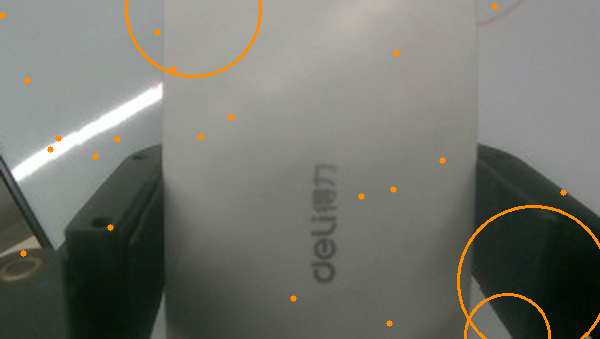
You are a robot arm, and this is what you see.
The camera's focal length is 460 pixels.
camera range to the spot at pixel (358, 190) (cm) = 8.7
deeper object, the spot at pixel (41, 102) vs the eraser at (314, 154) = spot at pixel (41, 102)
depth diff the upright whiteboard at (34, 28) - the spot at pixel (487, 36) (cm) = -4.3
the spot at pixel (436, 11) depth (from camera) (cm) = 8.8
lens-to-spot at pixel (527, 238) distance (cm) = 7.7
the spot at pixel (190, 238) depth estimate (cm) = 8.8
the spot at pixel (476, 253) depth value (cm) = 9.4
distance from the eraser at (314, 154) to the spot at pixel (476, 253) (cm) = 3.8
